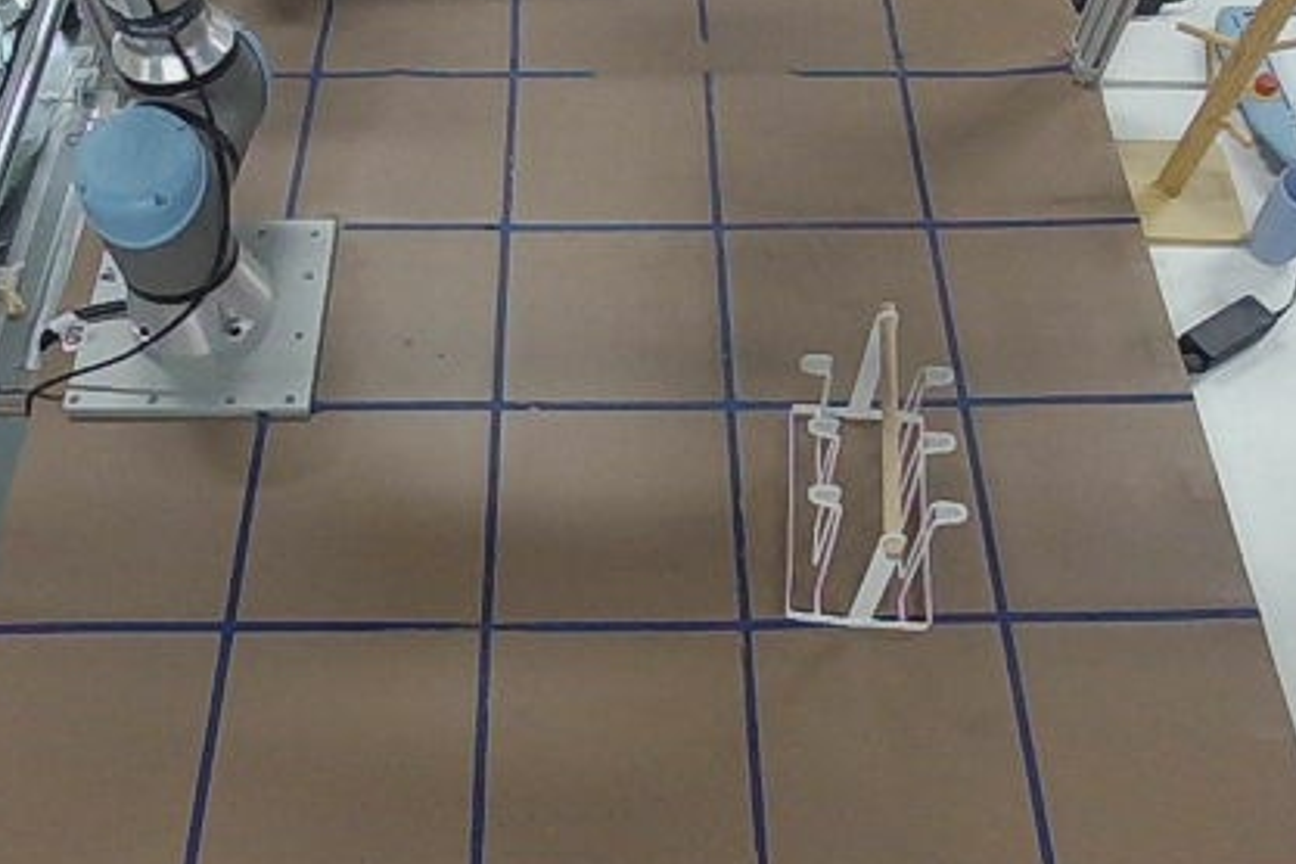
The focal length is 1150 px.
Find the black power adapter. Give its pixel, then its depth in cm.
(1250, 318), 130.1 cm
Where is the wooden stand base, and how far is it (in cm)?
(1191, 184), 139.3 cm
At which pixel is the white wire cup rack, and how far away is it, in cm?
(853, 529), 110.3 cm
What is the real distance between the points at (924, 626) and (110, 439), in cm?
82.1
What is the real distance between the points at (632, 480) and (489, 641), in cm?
21.7
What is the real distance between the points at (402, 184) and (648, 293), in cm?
32.5
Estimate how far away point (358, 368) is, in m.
1.211
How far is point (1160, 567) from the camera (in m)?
1.086
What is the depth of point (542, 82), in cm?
140.8
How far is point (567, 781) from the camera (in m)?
0.994
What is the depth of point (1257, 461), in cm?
123.0
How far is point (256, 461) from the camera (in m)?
1.152
